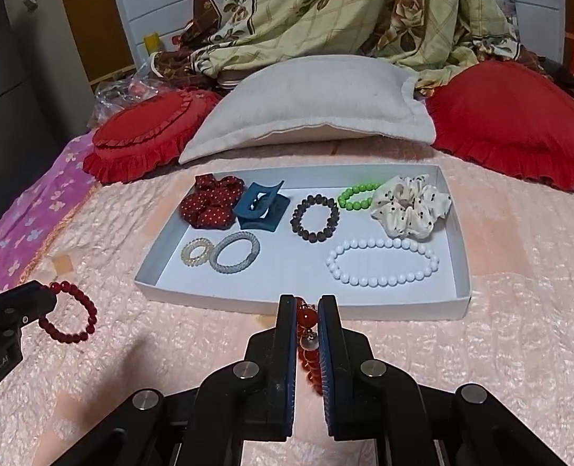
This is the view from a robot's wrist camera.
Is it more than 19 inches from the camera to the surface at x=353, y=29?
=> yes
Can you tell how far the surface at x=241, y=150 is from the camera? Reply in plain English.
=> The surface at x=241, y=150 sits 22.4 inches from the camera.
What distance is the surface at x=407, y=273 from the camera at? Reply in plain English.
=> The distance from the camera to the surface at x=407, y=273 comes out to 12.0 inches.
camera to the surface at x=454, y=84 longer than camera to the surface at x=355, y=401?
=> yes
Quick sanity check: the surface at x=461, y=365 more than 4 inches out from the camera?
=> yes
